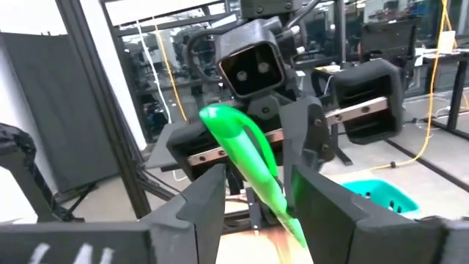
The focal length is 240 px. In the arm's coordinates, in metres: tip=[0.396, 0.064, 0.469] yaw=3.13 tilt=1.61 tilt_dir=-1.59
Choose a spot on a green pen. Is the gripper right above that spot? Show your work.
Green pen: pixel (225, 120)
Where the gripper would land: (261, 172)
Offset right in the picture ≈ -0.011 m
Offset up in the picture ≈ -0.006 m (measured parallel to the ground, though from here the point appears above the landing spot)
Picture right, in the arm's axes = (cos(yaw), sin(yaw)) = (cos(3.13), sin(3.13)) = (-1.000, 0.012)
Picture up, in the arm's axes = (-sin(yaw), cos(yaw)) = (-0.012, -1.000)
Move = offset right × picture right + offset up × picture up = -0.011 × (-1.000, 0.012) + (-0.006) × (-0.012, -1.000) = (0.011, 0.006) m
New position = tip + move = (0.396, 0.064) + (0.011, 0.006) = (0.407, 0.070) m
Distance to move = √(0.011² + 0.006²) = 0.013 m
Lined up (within 0.02 m)? 0.013 < 0.02, so yes
